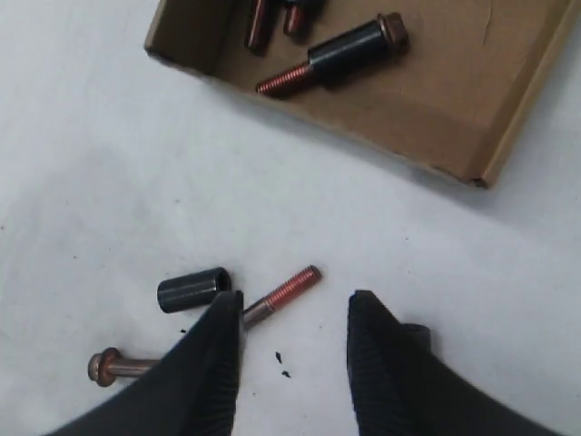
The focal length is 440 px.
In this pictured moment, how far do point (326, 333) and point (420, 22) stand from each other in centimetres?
15.5

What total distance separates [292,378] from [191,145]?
0.431ft

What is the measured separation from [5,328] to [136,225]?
0.360ft

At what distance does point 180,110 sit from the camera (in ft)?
0.79

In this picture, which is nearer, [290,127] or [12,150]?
[290,127]

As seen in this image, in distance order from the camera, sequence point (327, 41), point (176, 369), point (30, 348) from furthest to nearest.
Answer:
point (30, 348), point (327, 41), point (176, 369)

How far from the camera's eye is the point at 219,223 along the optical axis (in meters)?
0.23

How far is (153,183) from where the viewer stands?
24.4 centimetres

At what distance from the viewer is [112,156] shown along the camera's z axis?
0.823 ft

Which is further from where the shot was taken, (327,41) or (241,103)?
(241,103)

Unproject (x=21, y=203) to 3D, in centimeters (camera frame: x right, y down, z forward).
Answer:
(-16.3, 0.3, 26.7)

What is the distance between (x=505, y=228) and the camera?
0.654 feet

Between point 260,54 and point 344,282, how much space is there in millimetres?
122

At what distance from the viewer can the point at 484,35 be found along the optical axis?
0.653 feet

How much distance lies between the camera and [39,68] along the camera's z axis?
0.26 m

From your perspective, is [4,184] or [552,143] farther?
[4,184]

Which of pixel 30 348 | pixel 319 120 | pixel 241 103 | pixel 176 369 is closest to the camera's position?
pixel 176 369

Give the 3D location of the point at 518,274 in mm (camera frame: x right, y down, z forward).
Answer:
(98, 34, 198)

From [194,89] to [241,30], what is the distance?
3.9 cm

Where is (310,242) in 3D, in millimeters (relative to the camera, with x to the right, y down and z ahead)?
(7, 22, 222)

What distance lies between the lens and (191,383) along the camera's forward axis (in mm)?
77

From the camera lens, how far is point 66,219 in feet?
0.85

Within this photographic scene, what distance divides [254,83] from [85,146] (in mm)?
107
